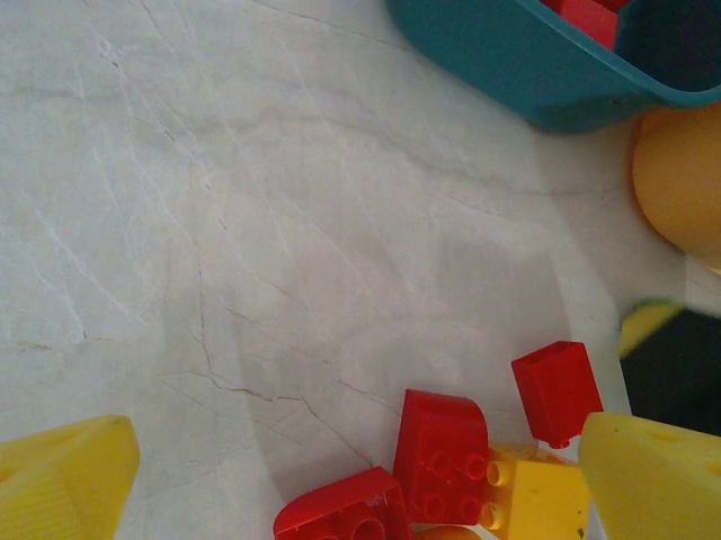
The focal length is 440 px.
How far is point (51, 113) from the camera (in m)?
0.16
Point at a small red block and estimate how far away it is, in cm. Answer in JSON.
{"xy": [358, 506], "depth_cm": 15.8}
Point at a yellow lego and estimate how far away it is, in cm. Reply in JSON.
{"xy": [539, 497], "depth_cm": 17.0}
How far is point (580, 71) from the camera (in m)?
0.16
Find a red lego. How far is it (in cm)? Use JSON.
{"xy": [554, 377], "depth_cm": 19.8}
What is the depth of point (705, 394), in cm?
16.8
